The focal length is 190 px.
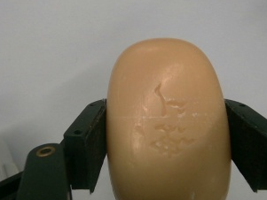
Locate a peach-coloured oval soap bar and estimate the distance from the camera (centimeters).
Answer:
(167, 128), 7.6 centimeters

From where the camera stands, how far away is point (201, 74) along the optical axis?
8.5 centimetres

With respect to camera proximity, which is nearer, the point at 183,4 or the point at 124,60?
the point at 124,60

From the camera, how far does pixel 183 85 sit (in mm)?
81

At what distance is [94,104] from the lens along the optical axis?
94mm

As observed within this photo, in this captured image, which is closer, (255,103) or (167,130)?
(167,130)

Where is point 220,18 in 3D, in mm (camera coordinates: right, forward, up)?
(111, 238, 103)

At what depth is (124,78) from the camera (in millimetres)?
87

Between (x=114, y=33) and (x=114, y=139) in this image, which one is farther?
(x=114, y=33)

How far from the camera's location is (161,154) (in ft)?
0.240

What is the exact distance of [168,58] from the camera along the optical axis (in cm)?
8.7

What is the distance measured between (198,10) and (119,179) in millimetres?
242

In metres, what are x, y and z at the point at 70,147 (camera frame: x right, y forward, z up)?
(-0.022, 0.068, -0.017)

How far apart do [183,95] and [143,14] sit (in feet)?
0.657

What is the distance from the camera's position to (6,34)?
0.810 feet

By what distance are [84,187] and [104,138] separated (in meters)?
0.022

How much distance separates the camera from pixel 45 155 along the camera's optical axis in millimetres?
65
